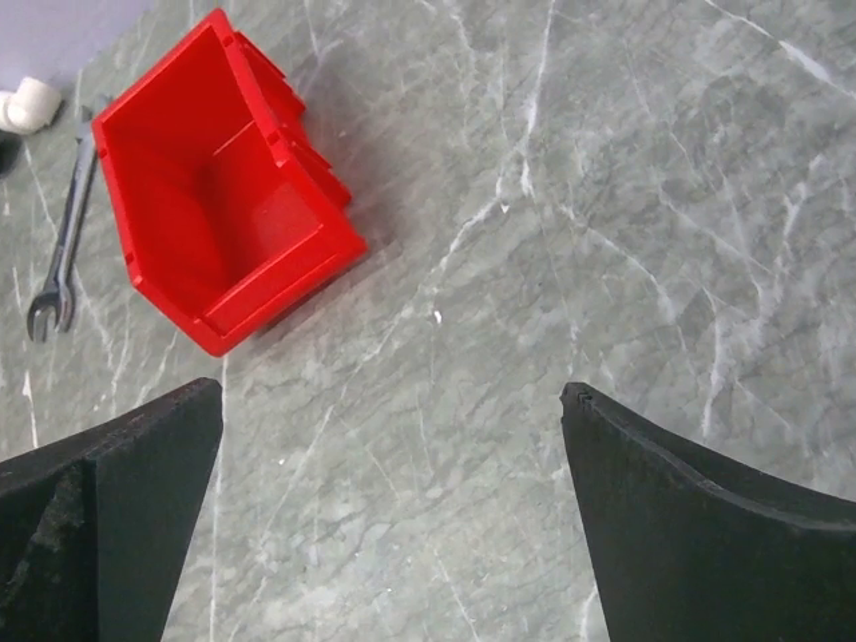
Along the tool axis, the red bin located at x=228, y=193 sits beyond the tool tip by 26 cm.
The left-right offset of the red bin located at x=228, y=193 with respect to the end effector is 13 cm to the left.
